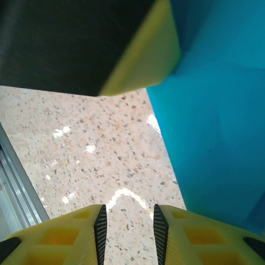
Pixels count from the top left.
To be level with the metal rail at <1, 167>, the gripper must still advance twenty-two centimetres.
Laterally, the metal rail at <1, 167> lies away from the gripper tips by twenty centimetres left.
